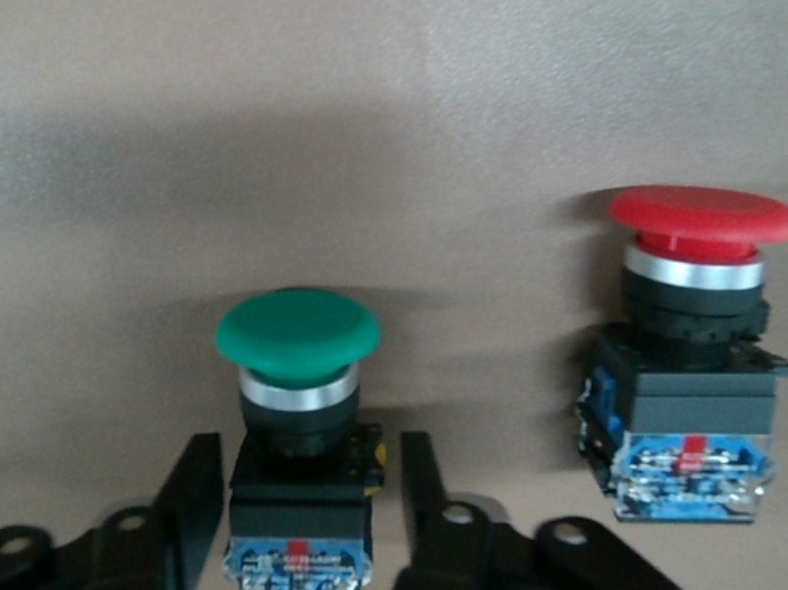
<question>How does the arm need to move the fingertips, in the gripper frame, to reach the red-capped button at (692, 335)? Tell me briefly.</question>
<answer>It's 3.4 inches right, 1.6 inches up and 1.0 inches back.</answer>
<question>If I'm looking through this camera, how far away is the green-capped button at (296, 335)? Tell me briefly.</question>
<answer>Approximately 5.4 inches.</answer>
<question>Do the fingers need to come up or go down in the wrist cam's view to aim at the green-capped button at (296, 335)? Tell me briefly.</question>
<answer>Needs to go up.</answer>
